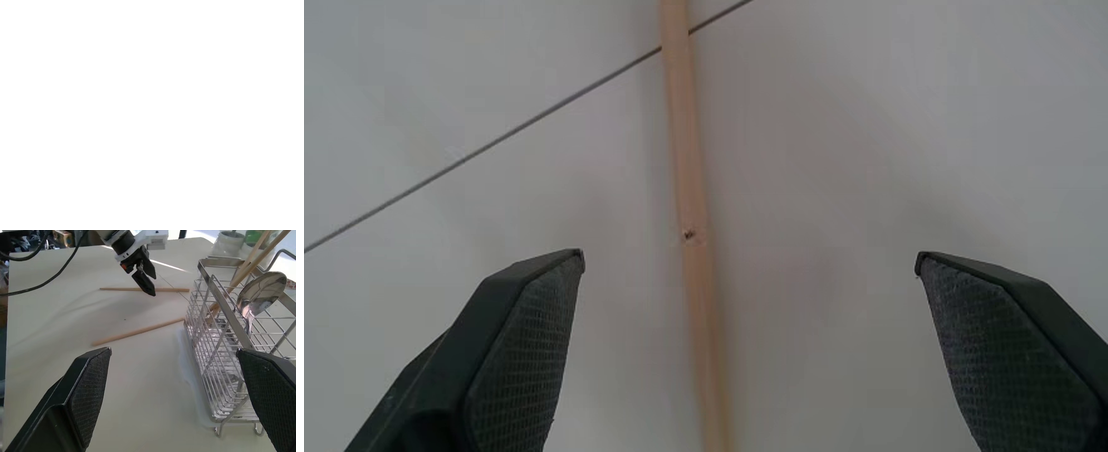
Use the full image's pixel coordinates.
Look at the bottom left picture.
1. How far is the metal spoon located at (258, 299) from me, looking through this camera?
Approximately 177 mm.
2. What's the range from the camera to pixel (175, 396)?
Approximately 263 mm.
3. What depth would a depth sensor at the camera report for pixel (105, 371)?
Approximately 92 mm.
